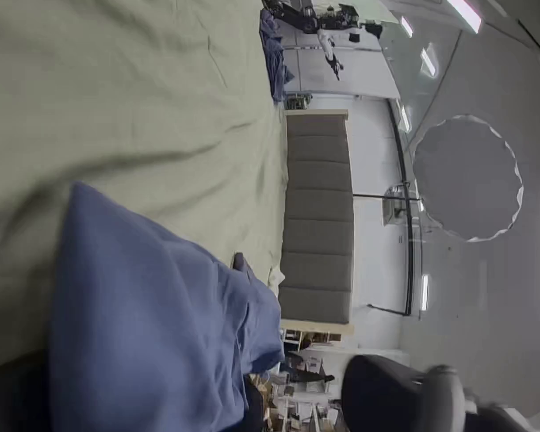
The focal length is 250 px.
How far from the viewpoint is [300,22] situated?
6.945 ft

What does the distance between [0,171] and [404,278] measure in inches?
286.98

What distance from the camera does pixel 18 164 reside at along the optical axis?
4.8 cm

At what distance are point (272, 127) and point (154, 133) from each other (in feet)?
2.123

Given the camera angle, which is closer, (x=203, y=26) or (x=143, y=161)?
(x=143, y=161)

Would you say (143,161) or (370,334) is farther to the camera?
(370,334)

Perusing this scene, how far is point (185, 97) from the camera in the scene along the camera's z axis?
16.6 cm

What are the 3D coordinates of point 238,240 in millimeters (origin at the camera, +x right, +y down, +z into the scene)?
(-43, 34, 345)

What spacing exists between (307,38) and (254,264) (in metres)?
3.870

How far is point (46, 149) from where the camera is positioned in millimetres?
59

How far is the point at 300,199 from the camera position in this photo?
124.9 cm

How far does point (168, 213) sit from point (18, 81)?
11.5 centimetres

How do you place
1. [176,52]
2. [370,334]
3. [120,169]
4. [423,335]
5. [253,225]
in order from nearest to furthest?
[120,169] < [176,52] < [253,225] < [423,335] < [370,334]

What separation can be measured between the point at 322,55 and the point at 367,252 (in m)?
4.919

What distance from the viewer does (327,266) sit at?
1.147 metres

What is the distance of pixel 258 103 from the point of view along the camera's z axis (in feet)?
1.622

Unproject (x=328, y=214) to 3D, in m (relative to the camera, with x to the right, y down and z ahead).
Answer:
(0.287, -0.009, 1.216)

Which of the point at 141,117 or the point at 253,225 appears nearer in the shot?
the point at 141,117

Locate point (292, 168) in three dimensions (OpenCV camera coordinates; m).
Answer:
(0.119, -0.245, 1.303)

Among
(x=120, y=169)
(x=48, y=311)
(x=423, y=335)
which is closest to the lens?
(x=48, y=311)

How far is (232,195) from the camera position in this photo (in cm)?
30.4

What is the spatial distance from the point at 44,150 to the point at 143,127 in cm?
6.4

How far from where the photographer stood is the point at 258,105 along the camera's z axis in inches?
19.48
